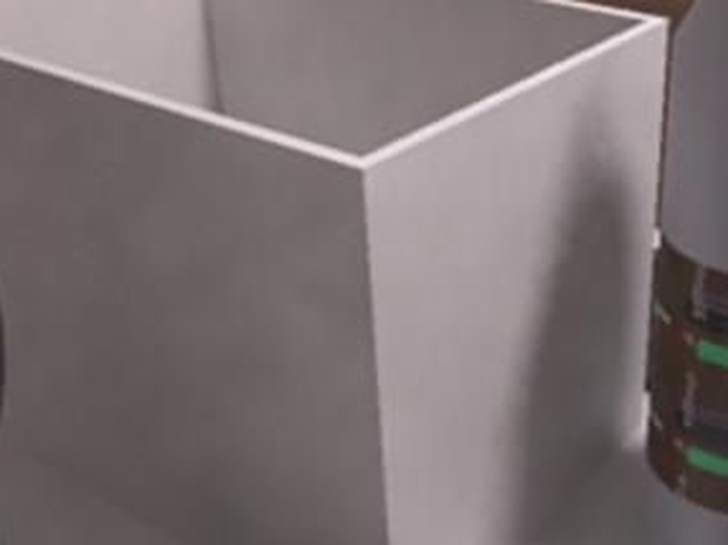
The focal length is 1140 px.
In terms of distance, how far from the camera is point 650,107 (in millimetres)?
498

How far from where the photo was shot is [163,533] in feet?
1.806

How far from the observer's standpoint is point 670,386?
464 millimetres

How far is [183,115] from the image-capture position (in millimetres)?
410

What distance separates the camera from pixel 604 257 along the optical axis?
0.504 m

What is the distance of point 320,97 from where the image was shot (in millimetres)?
649

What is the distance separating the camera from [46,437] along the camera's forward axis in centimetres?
58.9

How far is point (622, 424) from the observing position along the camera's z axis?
0.572m

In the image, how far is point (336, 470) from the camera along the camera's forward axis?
0.437 m
